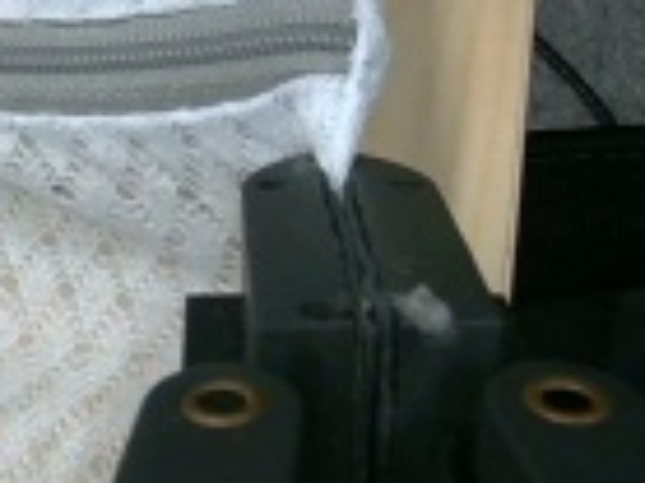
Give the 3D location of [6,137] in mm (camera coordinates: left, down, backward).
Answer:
(39, -13, -122)

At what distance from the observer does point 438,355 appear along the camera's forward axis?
0.077 m

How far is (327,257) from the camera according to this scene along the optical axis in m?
0.085

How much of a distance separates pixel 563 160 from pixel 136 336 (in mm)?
187

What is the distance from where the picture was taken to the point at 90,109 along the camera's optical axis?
0.120m

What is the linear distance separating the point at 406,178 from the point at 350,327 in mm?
27

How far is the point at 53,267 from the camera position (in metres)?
0.118

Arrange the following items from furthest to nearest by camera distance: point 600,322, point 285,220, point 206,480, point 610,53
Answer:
point 610,53 → point 600,322 → point 285,220 → point 206,480

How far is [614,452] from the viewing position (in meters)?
0.066

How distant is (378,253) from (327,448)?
0.056ft

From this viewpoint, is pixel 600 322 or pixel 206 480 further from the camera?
pixel 600 322

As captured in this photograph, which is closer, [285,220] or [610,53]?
[285,220]

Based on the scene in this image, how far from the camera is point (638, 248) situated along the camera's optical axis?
0.264 metres

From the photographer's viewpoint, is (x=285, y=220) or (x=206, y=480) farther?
(x=285, y=220)

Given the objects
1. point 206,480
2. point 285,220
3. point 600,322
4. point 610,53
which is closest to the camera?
point 206,480

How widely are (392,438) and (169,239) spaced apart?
45mm

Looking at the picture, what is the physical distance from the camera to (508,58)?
147 millimetres

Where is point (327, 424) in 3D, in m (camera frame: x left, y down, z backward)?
(0.000, 0.014, -0.078)

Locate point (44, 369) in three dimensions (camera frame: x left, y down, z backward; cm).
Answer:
(3.0, 1.4, -10.9)

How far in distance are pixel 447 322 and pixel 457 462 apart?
11mm

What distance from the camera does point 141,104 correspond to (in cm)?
11.9

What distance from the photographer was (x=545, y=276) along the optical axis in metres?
0.259

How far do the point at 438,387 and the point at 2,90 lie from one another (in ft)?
0.255
